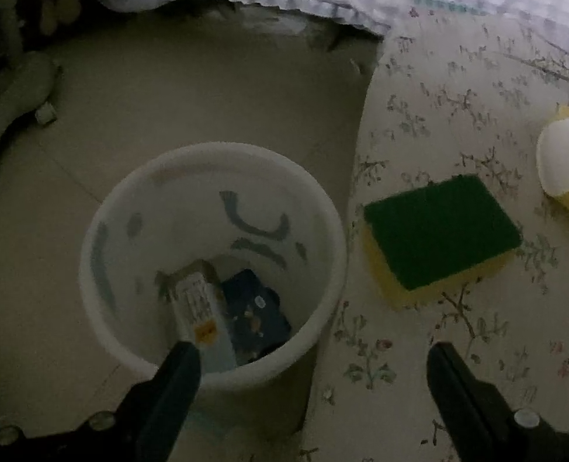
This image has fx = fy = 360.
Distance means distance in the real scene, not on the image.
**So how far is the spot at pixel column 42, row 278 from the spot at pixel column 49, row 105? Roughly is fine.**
51 centimeters

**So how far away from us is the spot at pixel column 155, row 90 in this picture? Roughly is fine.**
81 centimeters

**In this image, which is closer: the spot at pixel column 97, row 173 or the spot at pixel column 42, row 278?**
the spot at pixel column 42, row 278

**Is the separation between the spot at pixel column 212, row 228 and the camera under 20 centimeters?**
nope

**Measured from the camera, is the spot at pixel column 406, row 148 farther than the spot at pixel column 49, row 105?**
nope

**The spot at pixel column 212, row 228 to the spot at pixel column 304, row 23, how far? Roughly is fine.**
73 centimeters

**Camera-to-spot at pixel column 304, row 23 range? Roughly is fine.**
83 centimeters

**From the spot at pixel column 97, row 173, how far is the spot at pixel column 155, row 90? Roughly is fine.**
27 centimeters

